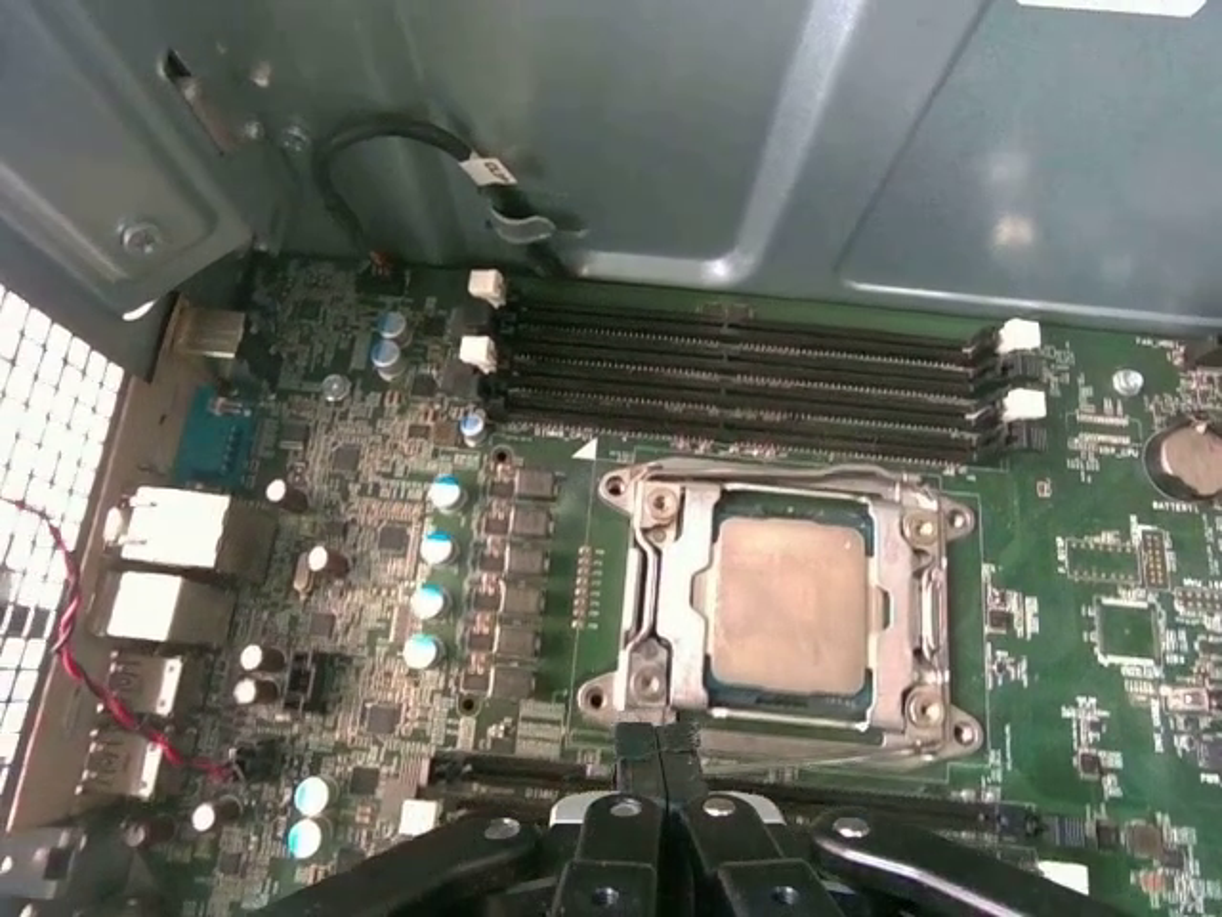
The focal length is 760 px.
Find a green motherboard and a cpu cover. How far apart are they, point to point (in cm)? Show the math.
Green motherboard: pixel (1117, 633), depth ≈ 19.9 cm
Cpu cover: pixel (934, 604), depth ≈ 19.4 cm
Gap across the image ≈ 5.3 cm
Depth gap = 19.9 − 19.4 = 0.5 cm
Total distance = √(gap across the image² + depth gap²) = √(5.3² + 0.5²) = 5.3 cm
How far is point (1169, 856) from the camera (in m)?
0.184
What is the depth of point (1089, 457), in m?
0.213
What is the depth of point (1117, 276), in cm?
20.3
